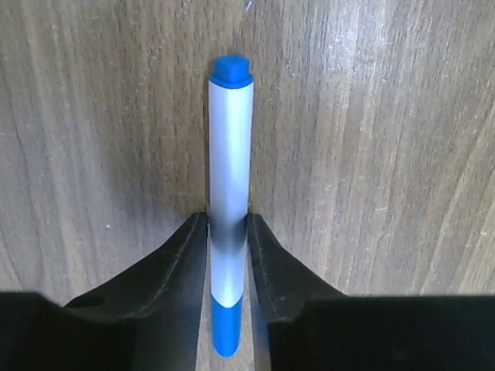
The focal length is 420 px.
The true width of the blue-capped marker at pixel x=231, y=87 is 0.5 in.
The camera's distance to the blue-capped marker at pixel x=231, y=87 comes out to 4.7 in.
